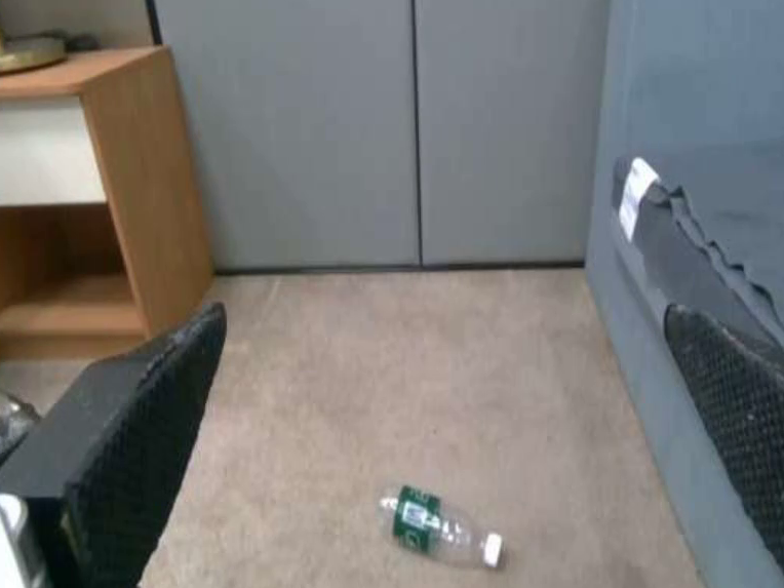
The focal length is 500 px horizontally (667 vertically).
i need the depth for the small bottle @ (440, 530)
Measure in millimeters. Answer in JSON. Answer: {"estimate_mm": 727}
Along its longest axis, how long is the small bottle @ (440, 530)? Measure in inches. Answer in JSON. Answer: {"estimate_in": 8.1}
